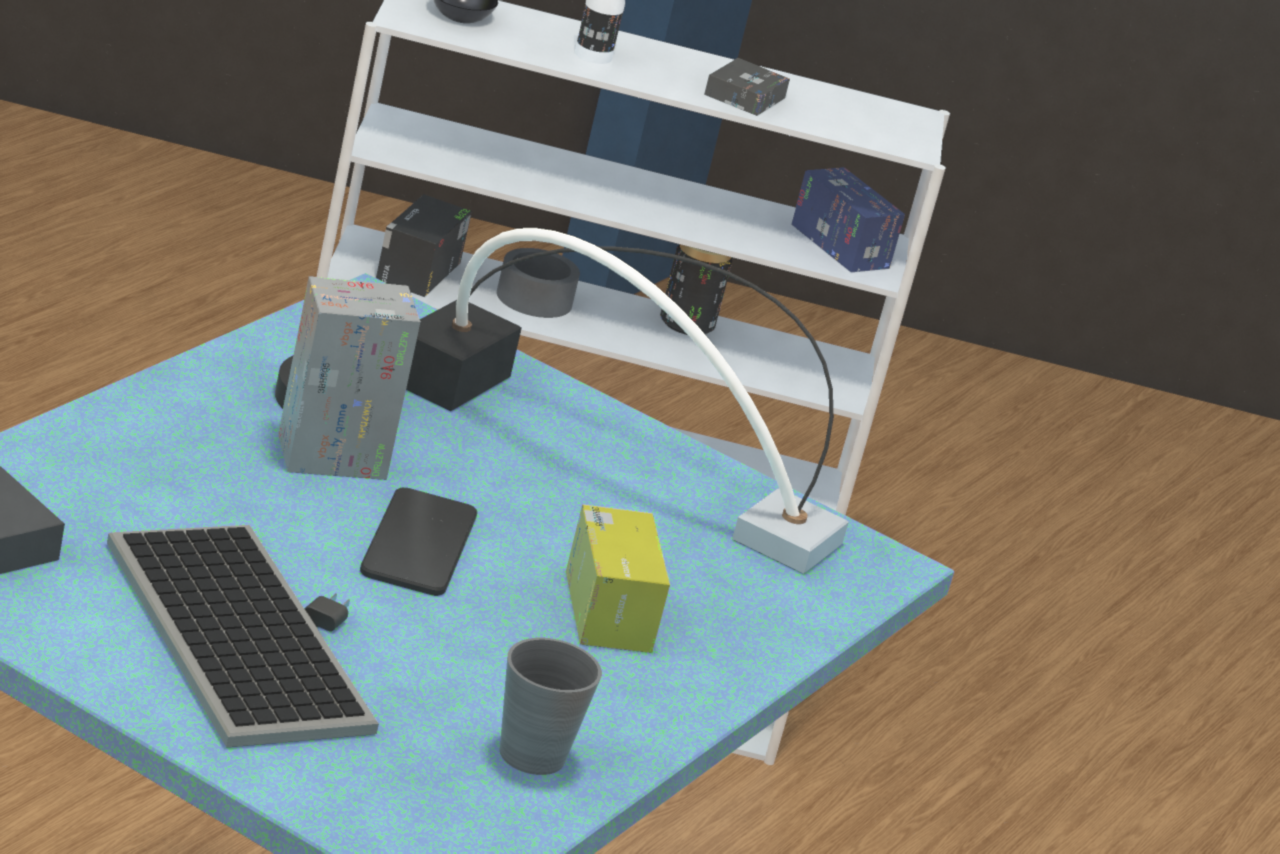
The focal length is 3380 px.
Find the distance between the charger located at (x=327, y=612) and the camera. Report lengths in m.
About 2.85 m

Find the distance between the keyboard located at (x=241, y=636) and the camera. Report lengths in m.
About 2.78 m

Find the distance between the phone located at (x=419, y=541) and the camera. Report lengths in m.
About 3.00 m

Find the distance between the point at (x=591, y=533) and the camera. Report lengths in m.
About 2.95 m

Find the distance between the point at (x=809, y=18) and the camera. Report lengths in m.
About 5.53 m

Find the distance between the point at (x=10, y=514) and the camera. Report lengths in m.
About 2.83 m

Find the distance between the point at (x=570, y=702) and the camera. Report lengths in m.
About 2.69 m

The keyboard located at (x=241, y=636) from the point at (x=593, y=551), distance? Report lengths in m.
About 0.33 m

